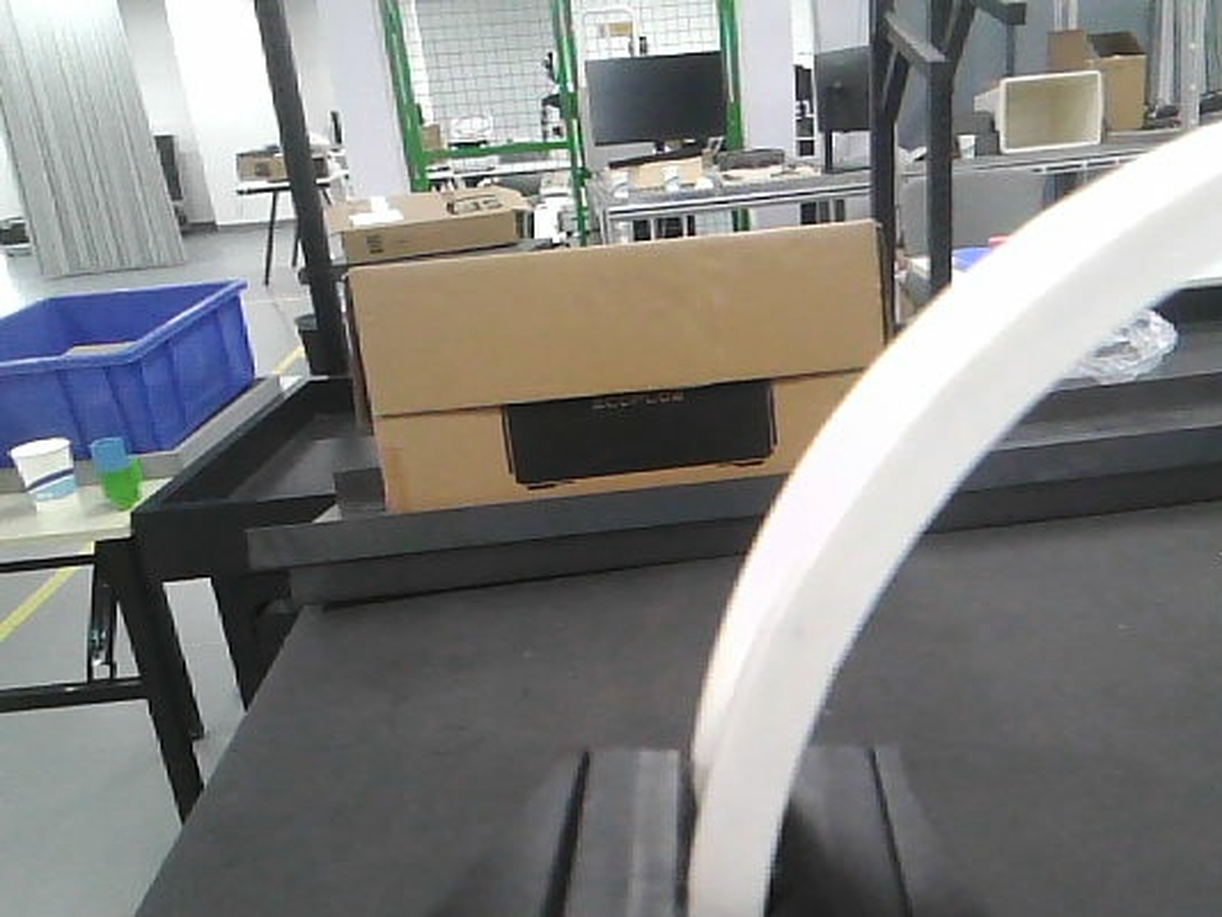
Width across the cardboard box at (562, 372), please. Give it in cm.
Roughly 21.3 centimeters.
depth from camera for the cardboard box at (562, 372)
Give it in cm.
Its depth is about 97.5 centimeters.
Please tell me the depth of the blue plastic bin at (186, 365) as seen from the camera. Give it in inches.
Maybe 62.1 inches.
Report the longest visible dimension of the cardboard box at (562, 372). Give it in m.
Probably 0.446 meters.
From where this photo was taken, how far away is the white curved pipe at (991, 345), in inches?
I'd say 3.3 inches.
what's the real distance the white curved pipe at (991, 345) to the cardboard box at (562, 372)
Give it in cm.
About 90.8 centimeters, straight-line.
